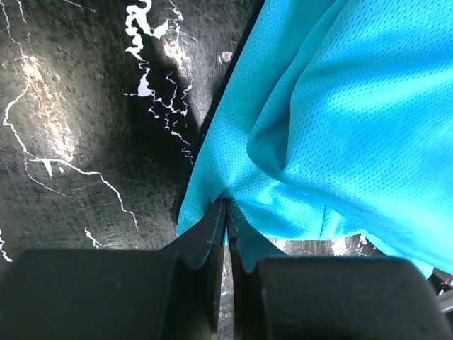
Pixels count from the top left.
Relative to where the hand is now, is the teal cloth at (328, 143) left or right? Right
